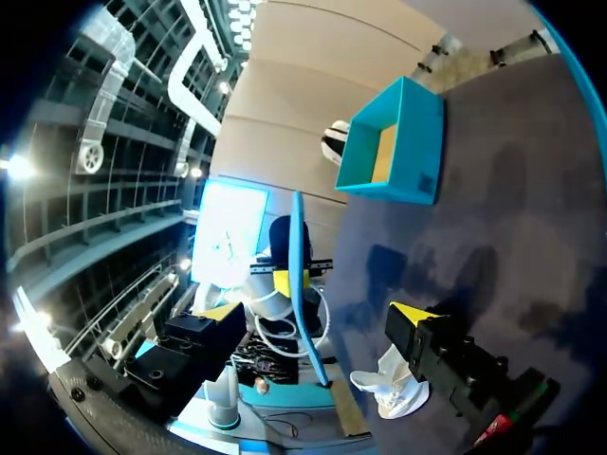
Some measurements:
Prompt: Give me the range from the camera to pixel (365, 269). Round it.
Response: Estimated at 27 inches.

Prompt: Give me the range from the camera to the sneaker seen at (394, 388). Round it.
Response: Estimated at 10 inches.

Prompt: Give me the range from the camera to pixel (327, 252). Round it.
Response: Estimated at 90 inches.

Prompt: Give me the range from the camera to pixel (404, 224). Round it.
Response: Estimated at 20 inches.

